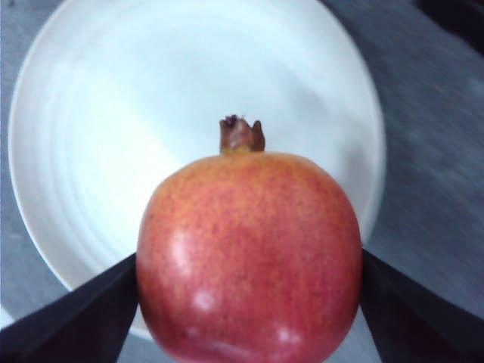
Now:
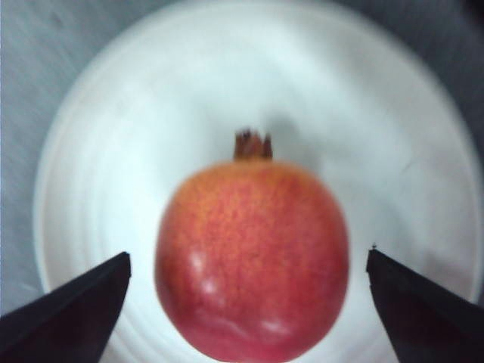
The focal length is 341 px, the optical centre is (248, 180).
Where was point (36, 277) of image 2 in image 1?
[23, 229]
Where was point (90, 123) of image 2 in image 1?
[49, 85]
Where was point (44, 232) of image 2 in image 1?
[20, 179]
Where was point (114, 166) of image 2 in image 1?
[74, 119]
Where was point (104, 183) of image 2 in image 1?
[68, 135]
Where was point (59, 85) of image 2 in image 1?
[19, 56]
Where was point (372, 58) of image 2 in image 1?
out of view
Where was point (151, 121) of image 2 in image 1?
[100, 75]
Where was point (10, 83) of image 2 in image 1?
out of view
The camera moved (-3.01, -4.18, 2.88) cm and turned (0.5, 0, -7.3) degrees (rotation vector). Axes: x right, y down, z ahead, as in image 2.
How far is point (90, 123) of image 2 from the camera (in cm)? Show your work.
Same point in image 1: (49, 85)
Lens distortion: small
Corrected for the turn = (49, 85) rotated by (-0.5, 0, 7.3) degrees = (63, 64)
Disparity in y = 64 − 123 = -59 px
Pixels from centre = 64 − 180 = -116 px
Depth = (focal length × move down − pixels from centre × move ahead) ÷ disparity = (341 × (-4.18) − (-116) × 2.88) ÷ (-59) = (-1425.38 − (-334.08)) ÷ (-59) = -1091.3 ÷ (-59) = 18.5 cm
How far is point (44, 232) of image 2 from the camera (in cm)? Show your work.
Same point in image 1: (20, 179)
Lens distortion: small
Corrected for the turn = (20, 179) rotated by (-0.5, 0, 7.3) degrees = (22, 153)
Disparity in y = 153 − 232 = -79 px
Pixels from centre = 153 − 180 = -27 px
Depth = (focal length × move down − pixels from centre × move ahead) ÷ disparity = (341 × (-4.18) − (-27) × 2.88) ÷ (-79) = (-1425.38 − (-77.76)) ÷ (-79) = -1347.62 ÷ (-79) = 17.1 cm
